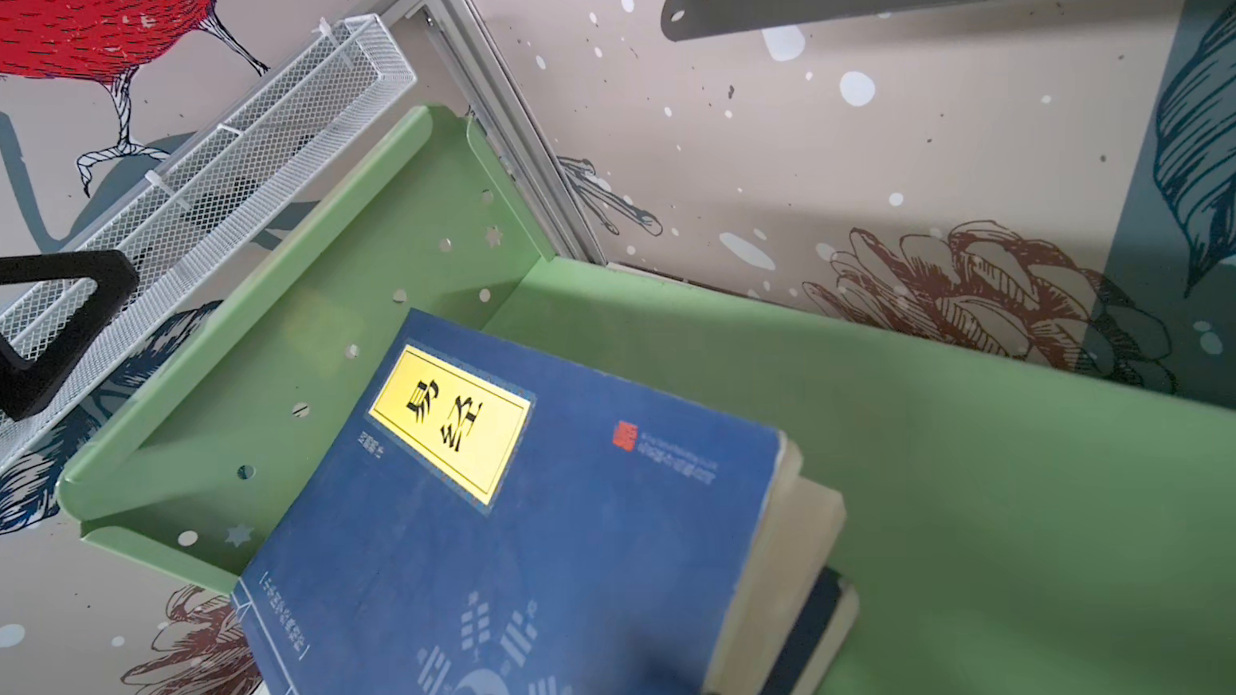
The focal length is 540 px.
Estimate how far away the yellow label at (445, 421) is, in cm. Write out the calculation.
Physical span ~ 3.1 cm
Edge pixels: (428, 460), (469, 372)
Span in the image = sqrt((469 - 428)**2 + (460 - 372)**2) = 97 px
Depth = focal length * physical span / span in the image = 540 * 3.1 / 97 = 17.3 cm
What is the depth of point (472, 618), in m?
0.14
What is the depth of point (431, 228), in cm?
23.3
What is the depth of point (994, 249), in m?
0.38
